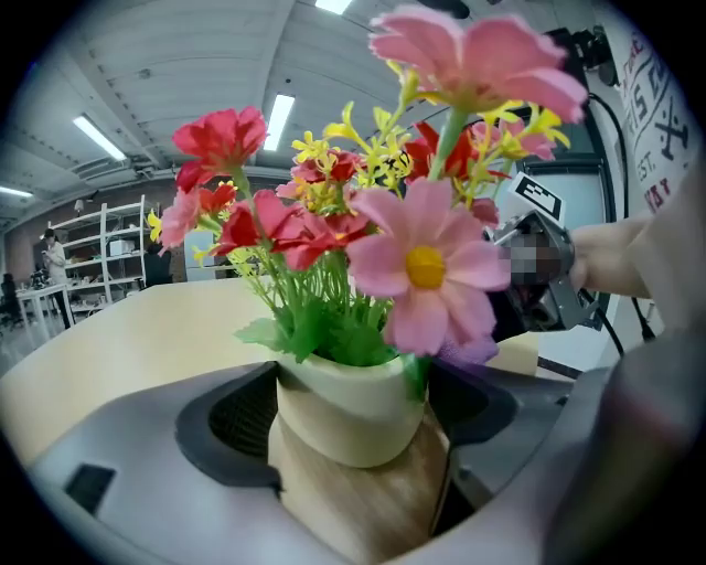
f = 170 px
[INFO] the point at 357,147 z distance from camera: 2.8 m
